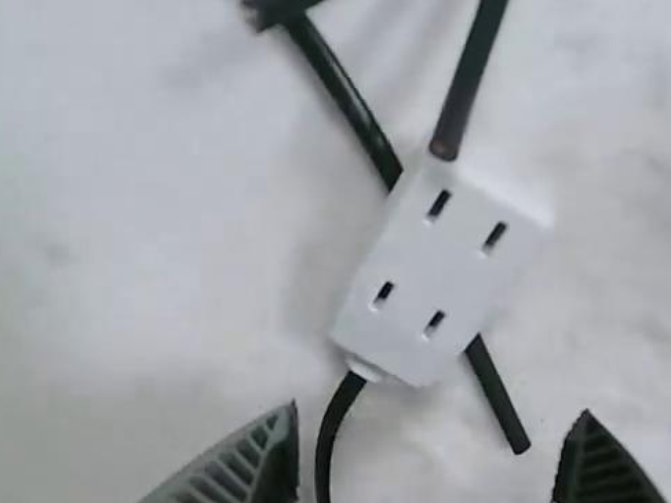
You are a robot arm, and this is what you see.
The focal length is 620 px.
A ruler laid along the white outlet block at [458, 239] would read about 4.7 centimeters.
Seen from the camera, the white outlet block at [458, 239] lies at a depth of 12.5 centimeters.
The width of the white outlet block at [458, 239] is 2.9 centimeters.
